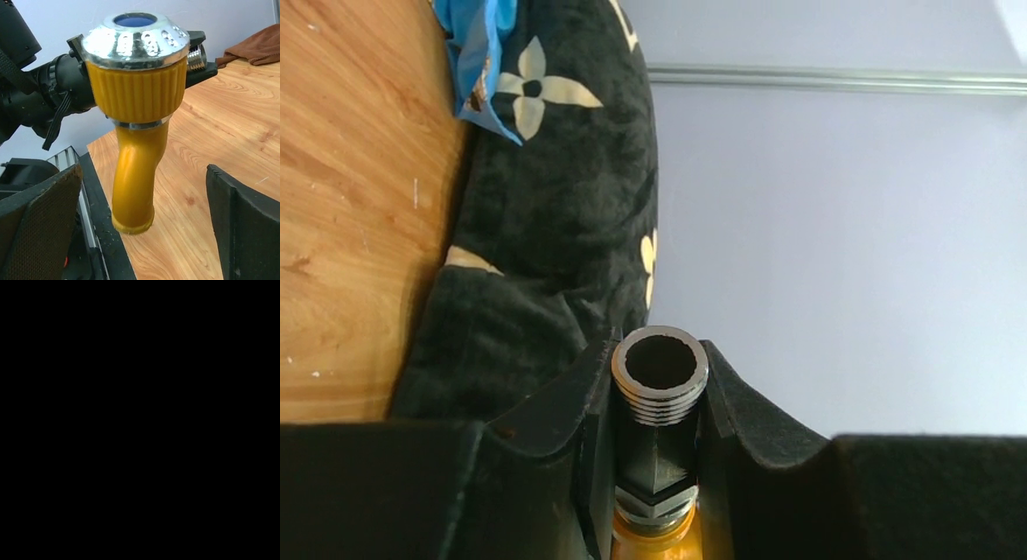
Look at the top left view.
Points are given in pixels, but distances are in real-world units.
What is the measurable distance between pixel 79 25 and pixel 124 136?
55.2 cm

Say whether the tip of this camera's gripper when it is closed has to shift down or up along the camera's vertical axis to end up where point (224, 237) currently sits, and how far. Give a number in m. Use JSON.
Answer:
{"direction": "down", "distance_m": 0.022}

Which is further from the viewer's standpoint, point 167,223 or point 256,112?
point 256,112

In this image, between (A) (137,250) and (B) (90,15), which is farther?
(B) (90,15)

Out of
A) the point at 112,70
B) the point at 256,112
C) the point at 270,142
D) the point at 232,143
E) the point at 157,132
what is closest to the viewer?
the point at 112,70

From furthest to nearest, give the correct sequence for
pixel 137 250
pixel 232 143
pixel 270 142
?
pixel 232 143 → pixel 270 142 → pixel 137 250

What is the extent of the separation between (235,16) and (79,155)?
0.584m

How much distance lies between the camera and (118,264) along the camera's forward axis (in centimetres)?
35.0

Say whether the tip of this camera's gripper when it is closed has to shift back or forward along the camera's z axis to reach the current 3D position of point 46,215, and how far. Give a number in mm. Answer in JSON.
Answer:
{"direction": "back", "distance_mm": 54}

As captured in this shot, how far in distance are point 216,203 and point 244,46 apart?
67.3 cm

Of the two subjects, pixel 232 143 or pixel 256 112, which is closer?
pixel 232 143

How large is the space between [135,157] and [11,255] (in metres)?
0.053

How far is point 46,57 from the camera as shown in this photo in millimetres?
580

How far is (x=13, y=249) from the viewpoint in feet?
0.244

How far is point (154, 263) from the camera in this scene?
1.038 ft

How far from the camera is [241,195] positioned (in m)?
0.094

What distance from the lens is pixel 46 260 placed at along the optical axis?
9.6 cm

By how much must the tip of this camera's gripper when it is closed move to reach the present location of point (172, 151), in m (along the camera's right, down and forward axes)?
(0.061, 0.003, 0.331)

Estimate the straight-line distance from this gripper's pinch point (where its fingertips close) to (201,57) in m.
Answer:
0.088

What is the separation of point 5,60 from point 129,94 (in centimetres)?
18.0

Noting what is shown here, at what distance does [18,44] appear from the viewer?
0.749 ft

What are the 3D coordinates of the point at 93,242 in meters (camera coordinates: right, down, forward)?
(-0.069, 0.155, 0.384)

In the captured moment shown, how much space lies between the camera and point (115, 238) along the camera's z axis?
1.292ft

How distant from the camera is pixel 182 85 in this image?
0.090 metres

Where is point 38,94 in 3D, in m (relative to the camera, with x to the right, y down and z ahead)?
(-0.096, -0.043, 0.242)

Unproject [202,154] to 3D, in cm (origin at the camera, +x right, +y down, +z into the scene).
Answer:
(11.1, 2.6, 43.6)

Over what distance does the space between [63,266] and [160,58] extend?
0.099 m
